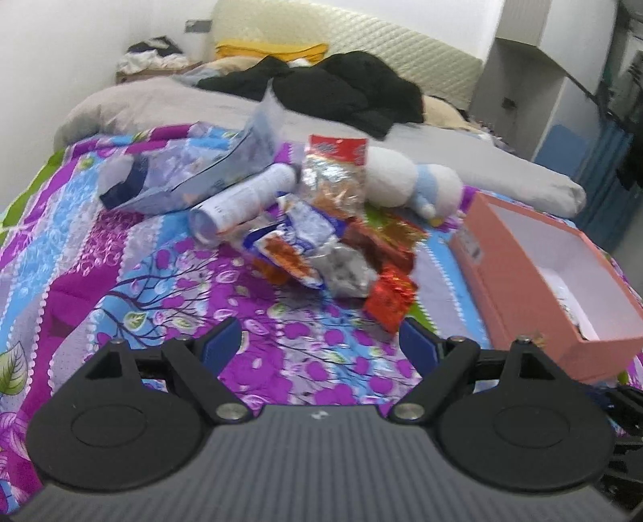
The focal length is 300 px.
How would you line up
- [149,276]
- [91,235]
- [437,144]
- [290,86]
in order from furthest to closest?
[437,144], [290,86], [91,235], [149,276]

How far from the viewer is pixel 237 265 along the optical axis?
354 mm

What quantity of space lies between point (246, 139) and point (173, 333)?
0.832ft

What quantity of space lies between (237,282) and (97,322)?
163 millimetres

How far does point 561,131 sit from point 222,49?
2.220 m

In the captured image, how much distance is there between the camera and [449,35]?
1.558m

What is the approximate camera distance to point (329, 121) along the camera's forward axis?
729 mm

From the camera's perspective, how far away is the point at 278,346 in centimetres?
27.9

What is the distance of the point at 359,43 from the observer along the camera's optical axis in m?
1.541

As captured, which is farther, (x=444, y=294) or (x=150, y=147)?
(x=150, y=147)

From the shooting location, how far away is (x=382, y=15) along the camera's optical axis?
1476 mm

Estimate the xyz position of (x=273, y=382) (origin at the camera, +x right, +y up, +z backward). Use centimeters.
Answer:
(-4.2, -11.6, -24.8)

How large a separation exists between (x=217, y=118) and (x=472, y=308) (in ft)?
1.971

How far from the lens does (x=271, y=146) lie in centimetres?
44.9

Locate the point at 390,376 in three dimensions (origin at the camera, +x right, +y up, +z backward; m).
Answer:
(0.068, -0.124, -0.275)

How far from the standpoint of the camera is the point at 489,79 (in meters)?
1.719

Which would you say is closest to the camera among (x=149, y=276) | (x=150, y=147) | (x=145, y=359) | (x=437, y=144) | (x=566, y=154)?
(x=145, y=359)

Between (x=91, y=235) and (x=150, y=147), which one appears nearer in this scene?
(x=91, y=235)

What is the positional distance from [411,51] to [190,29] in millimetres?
1452

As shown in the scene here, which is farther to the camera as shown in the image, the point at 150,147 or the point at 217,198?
the point at 150,147

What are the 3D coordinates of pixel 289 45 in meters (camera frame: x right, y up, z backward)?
(-0.187, 1.229, -1.482)

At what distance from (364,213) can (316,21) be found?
1.624 m

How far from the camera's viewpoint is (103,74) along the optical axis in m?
1.032
